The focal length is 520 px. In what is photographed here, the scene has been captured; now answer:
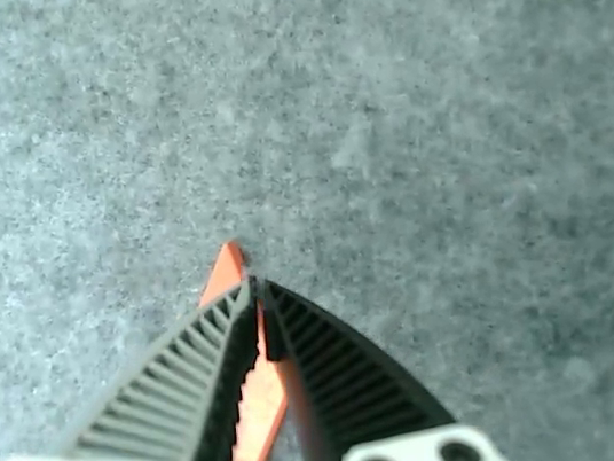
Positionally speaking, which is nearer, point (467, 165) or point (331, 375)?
point (331, 375)

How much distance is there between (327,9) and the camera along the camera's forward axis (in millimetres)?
152

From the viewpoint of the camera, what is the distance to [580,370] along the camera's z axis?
0.142m

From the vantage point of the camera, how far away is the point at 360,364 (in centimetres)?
9.7

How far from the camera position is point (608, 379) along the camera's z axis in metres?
0.141

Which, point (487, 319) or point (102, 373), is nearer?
point (487, 319)

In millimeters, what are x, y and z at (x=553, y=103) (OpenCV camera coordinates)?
(68, -35, 142)

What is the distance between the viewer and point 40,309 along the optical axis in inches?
6.72

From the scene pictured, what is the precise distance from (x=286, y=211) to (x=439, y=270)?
0.157 ft

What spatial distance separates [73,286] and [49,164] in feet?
0.132

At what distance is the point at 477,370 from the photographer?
14.7 cm

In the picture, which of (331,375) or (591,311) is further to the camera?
(591,311)

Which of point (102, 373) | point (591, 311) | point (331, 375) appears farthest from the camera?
point (102, 373)

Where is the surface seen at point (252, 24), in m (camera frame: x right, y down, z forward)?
(-0.016, -0.062, 0.156)

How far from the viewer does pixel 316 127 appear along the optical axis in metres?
0.154

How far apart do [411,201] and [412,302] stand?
1.15 inches

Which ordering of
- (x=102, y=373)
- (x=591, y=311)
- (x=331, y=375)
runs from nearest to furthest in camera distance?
(x=331, y=375)
(x=591, y=311)
(x=102, y=373)

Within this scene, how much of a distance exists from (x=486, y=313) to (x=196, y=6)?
4.94 inches

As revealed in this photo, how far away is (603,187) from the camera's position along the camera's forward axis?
141mm

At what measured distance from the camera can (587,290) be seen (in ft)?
0.463

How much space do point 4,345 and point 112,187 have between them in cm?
6.5

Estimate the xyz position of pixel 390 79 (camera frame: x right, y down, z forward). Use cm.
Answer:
(2.4, -4.4, 15.0)

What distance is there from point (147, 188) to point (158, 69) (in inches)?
1.47
